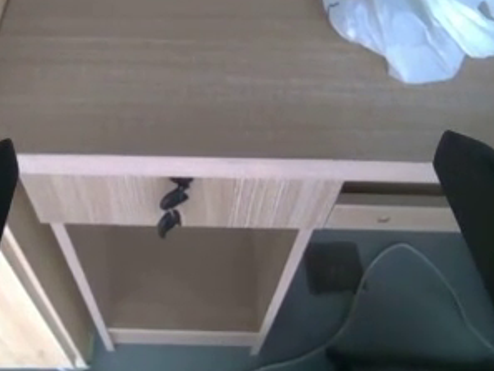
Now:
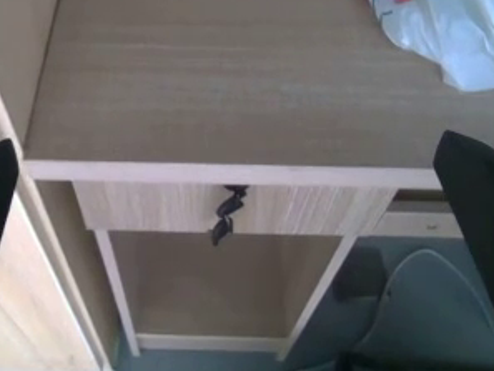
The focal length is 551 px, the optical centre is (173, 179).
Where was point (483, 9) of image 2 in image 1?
[423, 0]
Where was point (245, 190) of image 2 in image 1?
[189, 183]
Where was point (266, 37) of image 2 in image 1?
[216, 30]
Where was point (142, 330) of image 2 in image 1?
[113, 324]
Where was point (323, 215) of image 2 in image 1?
[272, 208]
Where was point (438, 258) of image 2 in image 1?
[413, 253]
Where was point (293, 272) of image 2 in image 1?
[262, 266]
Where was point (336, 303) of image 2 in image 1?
[312, 297]
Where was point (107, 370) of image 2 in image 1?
[80, 364]
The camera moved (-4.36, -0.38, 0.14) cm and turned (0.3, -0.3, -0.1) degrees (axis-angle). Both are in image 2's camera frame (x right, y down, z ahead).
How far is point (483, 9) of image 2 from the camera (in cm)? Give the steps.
Same point in image 1: (423, 0)
Lens distortion: small
With the camera's turn undone = (423, 0) rotated by (-0.3, 0.3, 0.1) degrees = (426, 3)
Shift in x = 426 − 483 = -57 px
Pixels from centre = 426 − 173 = 253 px
Depth = (focal length × move right − pixels from centre × move ahead) / shift = (551 × (-4.36) − 253 × 0.14) / (-57) = (-2402.36 − 35.42) / (-57) = -2437.78 / (-57) = 42.8 cm
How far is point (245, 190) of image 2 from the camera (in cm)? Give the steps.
Same point in image 1: (189, 183)
Lens distortion: small
With the camera's turn undone = (189, 183) rotated by (-0.3, 0.3, 0.1) degrees = (192, 186)
Shift in x = 192 − 245 = -53 px
Pixels from centre = 192 − 173 = 19 px
Depth = (focal length × move right − pixels from centre × move ahead) / shift = (551 × (-4.36) − 19 × 0.14) / (-53) = (-2402.36 − 2.66) / (-53) = -2405.02 / (-53) = 45.4 cm
